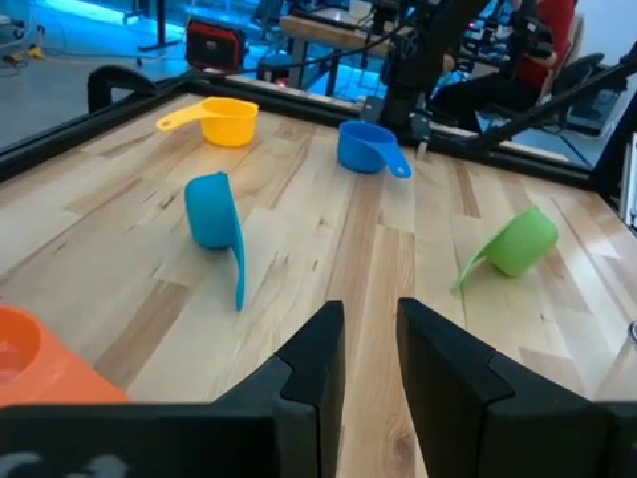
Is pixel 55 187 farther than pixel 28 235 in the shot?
Yes

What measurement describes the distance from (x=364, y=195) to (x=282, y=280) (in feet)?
0.69

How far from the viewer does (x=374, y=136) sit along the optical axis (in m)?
0.62

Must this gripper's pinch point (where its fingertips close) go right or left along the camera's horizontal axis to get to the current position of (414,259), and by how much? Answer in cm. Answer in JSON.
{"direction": "right", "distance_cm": 8.5}

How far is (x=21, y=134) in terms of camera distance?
2.30 m

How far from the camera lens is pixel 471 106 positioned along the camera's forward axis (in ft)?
7.53

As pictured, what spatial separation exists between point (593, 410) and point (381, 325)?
311 mm

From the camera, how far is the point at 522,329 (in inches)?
14.55

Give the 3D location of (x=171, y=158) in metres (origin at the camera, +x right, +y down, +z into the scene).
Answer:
(-0.177, -0.097, 0.525)

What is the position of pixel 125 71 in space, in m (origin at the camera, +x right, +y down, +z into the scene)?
(-0.280, -0.244, 0.630)

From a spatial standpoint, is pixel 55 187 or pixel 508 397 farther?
pixel 55 187

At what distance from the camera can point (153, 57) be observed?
357.7 cm

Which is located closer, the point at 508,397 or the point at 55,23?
the point at 508,397

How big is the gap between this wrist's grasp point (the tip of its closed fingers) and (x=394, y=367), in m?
0.21

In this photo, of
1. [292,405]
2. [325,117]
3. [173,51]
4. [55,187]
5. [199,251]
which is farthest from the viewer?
[173,51]

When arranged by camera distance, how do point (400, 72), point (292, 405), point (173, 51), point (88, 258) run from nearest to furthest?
1. point (292, 405)
2. point (88, 258)
3. point (400, 72)
4. point (173, 51)

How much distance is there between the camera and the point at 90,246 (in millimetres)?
361

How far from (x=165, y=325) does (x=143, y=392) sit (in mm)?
56

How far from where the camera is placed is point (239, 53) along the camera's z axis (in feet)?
10.91

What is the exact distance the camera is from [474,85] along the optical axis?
2.26 meters

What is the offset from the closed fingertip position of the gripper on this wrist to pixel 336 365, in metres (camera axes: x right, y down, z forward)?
(-0.010, 0.002, -0.034)

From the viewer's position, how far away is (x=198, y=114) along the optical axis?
1.796 feet

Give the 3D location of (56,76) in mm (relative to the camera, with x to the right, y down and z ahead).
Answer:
(-1900, -1179, 3155)

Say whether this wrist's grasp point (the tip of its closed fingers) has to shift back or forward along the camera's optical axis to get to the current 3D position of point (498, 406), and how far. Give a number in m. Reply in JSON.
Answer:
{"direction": "back", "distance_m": 0.053}

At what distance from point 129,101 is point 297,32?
1.41 meters

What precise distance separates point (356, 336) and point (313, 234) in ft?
0.46

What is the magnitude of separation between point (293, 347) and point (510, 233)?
386 mm
